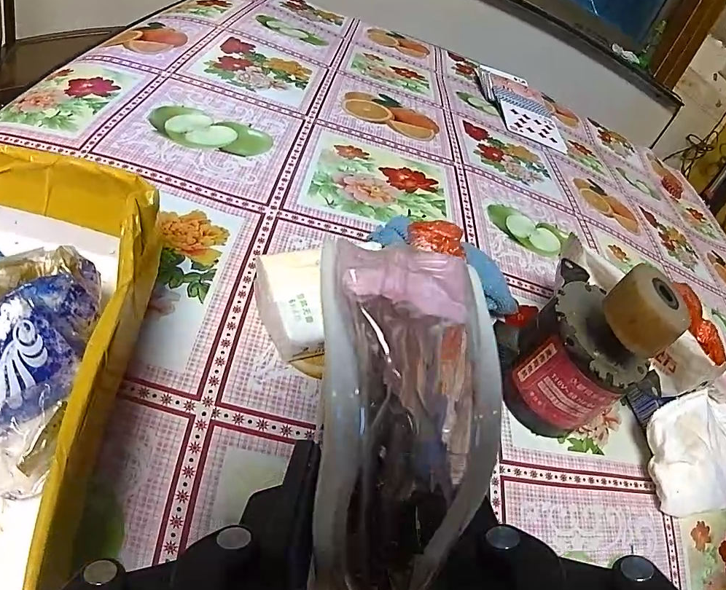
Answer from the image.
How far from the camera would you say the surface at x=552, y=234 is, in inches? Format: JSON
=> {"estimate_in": 12.8}
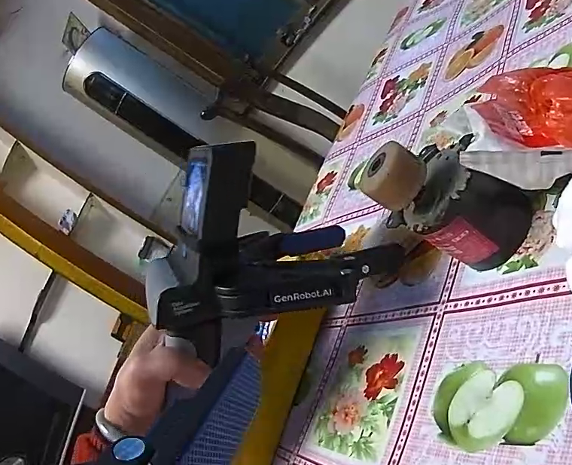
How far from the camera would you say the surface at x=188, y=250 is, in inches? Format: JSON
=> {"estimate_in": 11.2}
